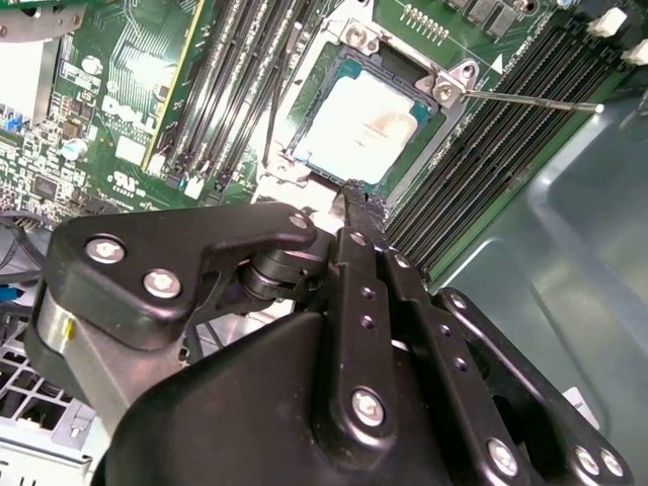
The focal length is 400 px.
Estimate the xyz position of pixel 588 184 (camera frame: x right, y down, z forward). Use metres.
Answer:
(0.119, -0.025, 0.178)

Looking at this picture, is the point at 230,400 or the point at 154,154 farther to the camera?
the point at 154,154

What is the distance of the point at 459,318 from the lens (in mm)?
110

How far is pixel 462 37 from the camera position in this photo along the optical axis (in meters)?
0.170

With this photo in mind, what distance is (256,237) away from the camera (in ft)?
0.323

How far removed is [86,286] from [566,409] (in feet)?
0.337

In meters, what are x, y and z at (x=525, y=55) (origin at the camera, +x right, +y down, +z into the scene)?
(0.089, -0.081, 0.173)

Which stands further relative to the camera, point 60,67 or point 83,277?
point 60,67

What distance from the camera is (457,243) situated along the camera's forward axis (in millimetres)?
227

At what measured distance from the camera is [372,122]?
0.184 metres

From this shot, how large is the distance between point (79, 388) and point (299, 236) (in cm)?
5.9

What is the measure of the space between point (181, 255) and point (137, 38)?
0.469 feet

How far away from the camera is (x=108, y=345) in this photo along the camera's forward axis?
2.65 inches

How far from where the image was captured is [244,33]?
0.170 meters

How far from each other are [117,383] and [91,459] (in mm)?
214

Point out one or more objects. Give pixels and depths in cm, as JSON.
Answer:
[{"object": "thin locking lever", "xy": [525, 99], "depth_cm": 14.2}]

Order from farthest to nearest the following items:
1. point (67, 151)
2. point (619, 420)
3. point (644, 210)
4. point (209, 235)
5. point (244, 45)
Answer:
point (67, 151) > point (244, 45) > point (644, 210) > point (619, 420) > point (209, 235)

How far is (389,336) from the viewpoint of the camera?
8.2 cm
